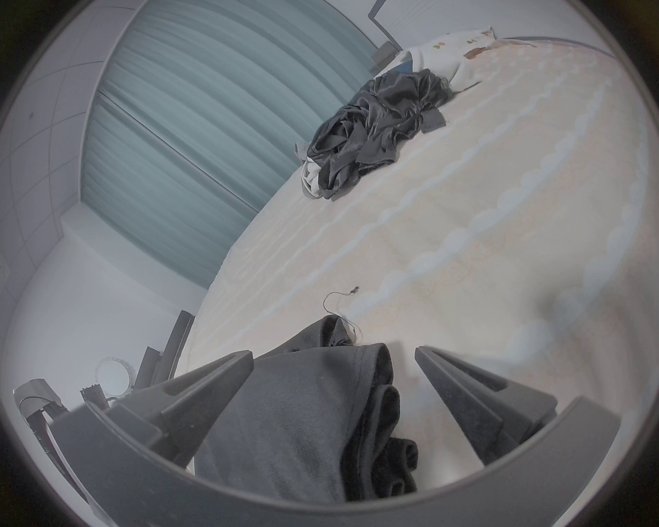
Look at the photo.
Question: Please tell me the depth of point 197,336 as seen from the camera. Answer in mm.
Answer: Somewhere near 640 millimeters.

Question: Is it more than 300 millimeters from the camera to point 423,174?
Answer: no

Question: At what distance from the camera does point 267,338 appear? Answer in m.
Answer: Close to 0.22 meters.

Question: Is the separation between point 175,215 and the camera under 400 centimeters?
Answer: yes

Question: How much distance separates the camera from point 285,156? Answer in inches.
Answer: 52 inches, roughly.

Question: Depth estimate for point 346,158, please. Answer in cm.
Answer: The camera is 27 centimeters from point 346,158.

